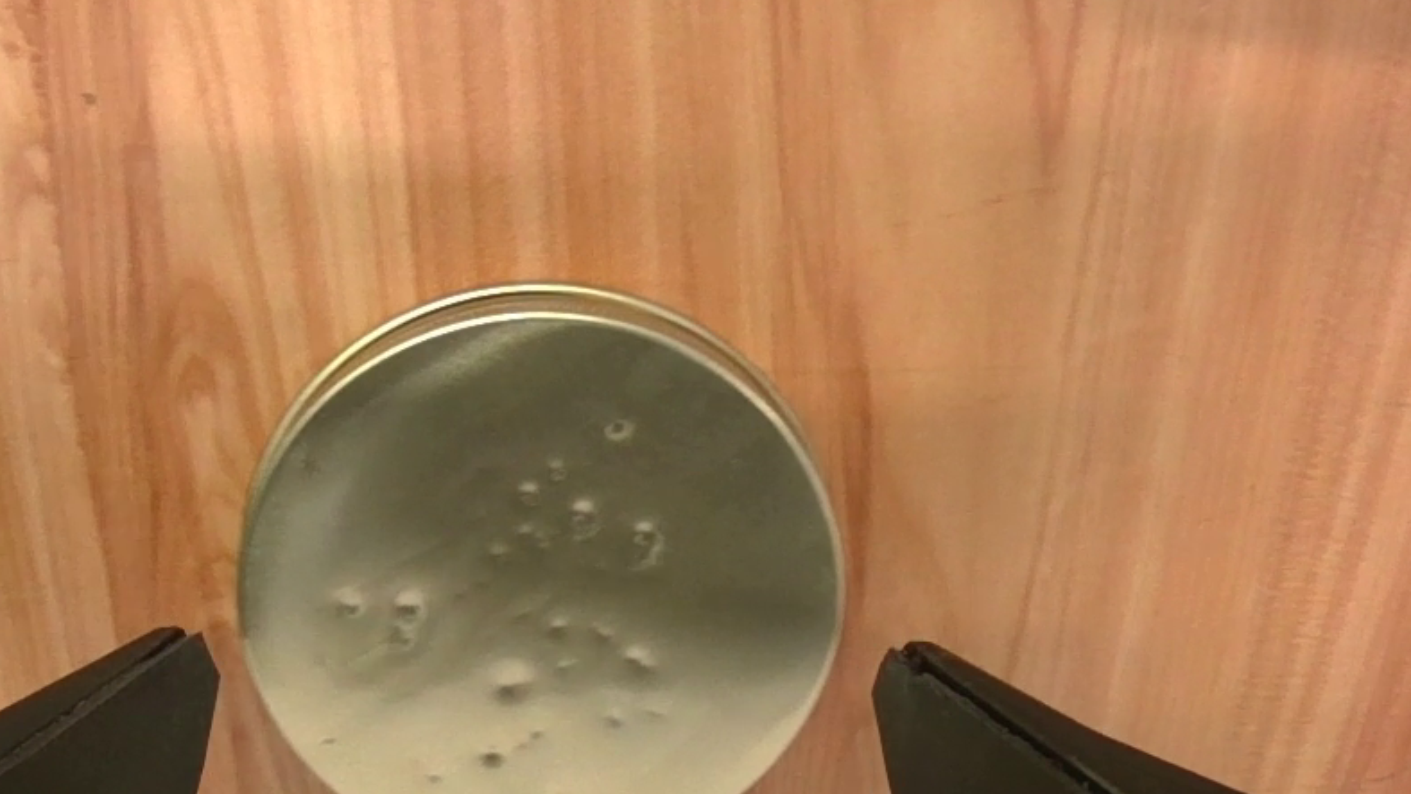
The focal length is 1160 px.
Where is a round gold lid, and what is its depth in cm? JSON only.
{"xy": [544, 570], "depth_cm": 15.6}
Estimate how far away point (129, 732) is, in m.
0.13
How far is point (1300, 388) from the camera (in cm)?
16.0
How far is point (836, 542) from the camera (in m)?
0.15
